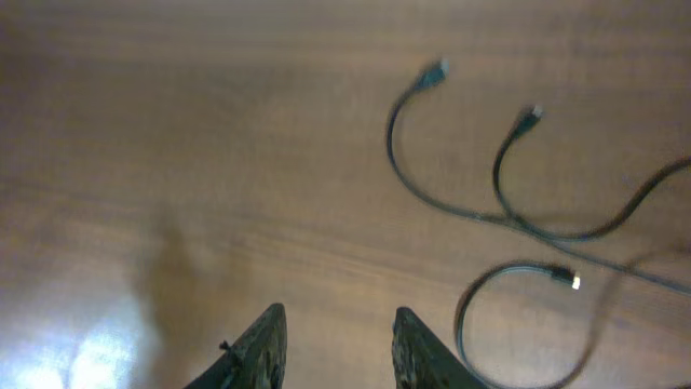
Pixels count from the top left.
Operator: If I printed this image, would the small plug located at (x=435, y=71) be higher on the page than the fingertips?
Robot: yes
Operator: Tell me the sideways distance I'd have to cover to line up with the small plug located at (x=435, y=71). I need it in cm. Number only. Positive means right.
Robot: +11.8
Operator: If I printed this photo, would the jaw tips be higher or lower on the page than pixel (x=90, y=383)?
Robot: higher
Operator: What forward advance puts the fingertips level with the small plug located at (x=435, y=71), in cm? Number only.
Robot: 40.8
